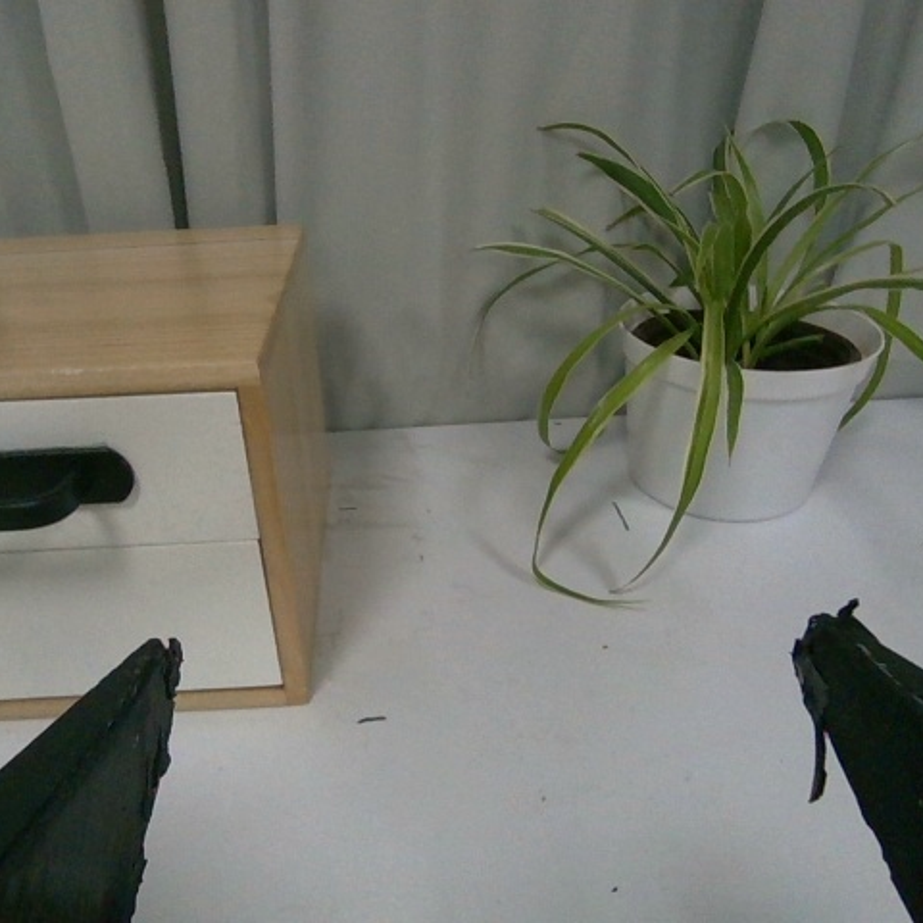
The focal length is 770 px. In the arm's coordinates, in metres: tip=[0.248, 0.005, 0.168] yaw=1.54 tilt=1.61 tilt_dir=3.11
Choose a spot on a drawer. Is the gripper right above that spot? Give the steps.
Drawer: pixel (191, 479)
Spot straight below the gripper: below the image
Offset right in the image ≈ -0.105 m
Offset up in the image ≈ 0.231 m
Image right, in the arm's axes = (cos(yaw), sin(yaw)) = (cos(1.54), sin(1.54)) = (0.031, 1.000)
Image up, in the arm's axes = (-sin(yaw), cos(yaw)) = (-1.000, 0.031)
Move = offset right × image right + offset up × image up = -0.105 × (0.031, 1.000) + 0.231 × (-1.000, 0.031) = (-0.234, -0.098) m
Goal = tip + move = (0.248, 0.005) + (-0.234, -0.098) = (0.014, -0.093) m
Distance to move = √((-0.234)² + (-0.098)²) = 0.254 m
Lined up (within 0.02 m)? 0.254 ≥ 0.02, so no
